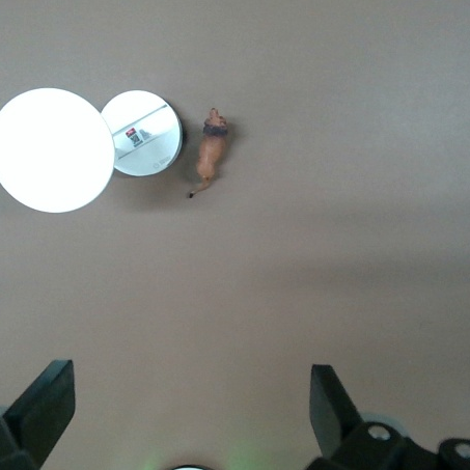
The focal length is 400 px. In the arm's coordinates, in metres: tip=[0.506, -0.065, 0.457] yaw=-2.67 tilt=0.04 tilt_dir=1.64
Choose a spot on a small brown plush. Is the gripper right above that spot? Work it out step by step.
Small brown plush: pixel (213, 143)
Going straight down, the gripper lands at: (216, 238)
Offset right in the picture: about -0.001 m
Offset up in the picture: about 0.137 m
Picture right, in the arm's axes = (cos(yaw), sin(yaw)) = (cos(-2.67), sin(-2.67)) = (-0.891, -0.454)
Picture up, in the arm's axes = (-sin(yaw), cos(yaw)) = (0.454, -0.891)
Move = offset right * picture right + offset up * picture up = -0.001 * (-0.891, -0.454) + 0.137 * (0.454, -0.891) = (0.063, -0.122) m
Target = tip + move = (0.506, -0.065) + (0.063, -0.122) = (0.569, -0.187) m
Distance to move = sqrt(0.063^2 + (-0.122)^2) = 0.137 m
Lined up (within 0.02 m)? 0.137 >= 0.02, so no
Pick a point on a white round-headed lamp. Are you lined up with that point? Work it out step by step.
White round-headed lamp: pixel (50, 138)
Going straight down, the gripper lands at: (216, 238)
Offset right in the picture: about -0.151 m
Offset up in the picture: about 0.129 m
Picture right, in the arm's axes = (cos(yaw), sin(yaw)) = (cos(-2.67), sin(-2.67)) = (-0.891, -0.454)
Picture up, in the arm's axes = (-sin(yaw), cos(yaw)) = (0.454, -0.891)
Move = offset right * picture right + offset up * picture up = -0.151 * (-0.891, -0.454) + 0.129 * (0.454, -0.891) = (0.193, -0.046) m
Target = tip + move = (0.506, -0.065) + (0.193, -0.046) = (0.699, -0.111) m
Distance to move = sqrt(0.193^2 + (-0.046)^2) = 0.198 m
Lined up (within 0.02 m)? 0.198 >= 0.02, so no
